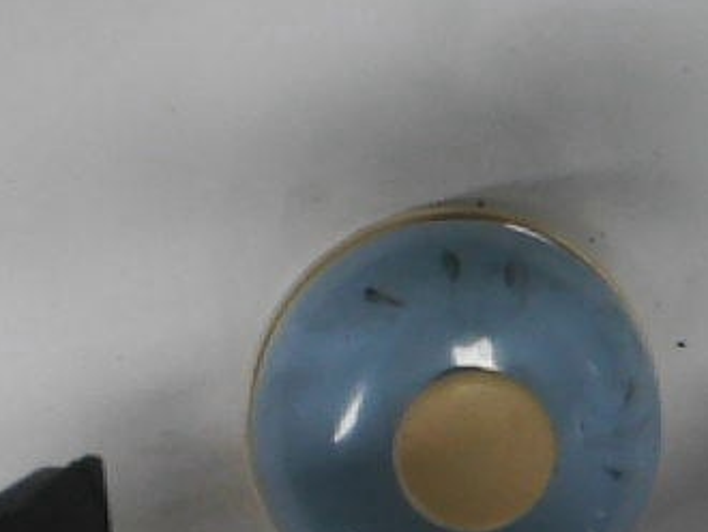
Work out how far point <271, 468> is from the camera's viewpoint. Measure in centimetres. 14.4 centimetres
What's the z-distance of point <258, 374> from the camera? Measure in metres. 0.148 metres
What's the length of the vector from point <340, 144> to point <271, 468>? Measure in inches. 2.3 inches
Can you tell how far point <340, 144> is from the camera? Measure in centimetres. 17.5 centimetres
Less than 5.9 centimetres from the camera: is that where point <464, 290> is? Nope
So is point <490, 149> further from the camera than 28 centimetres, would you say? Nope
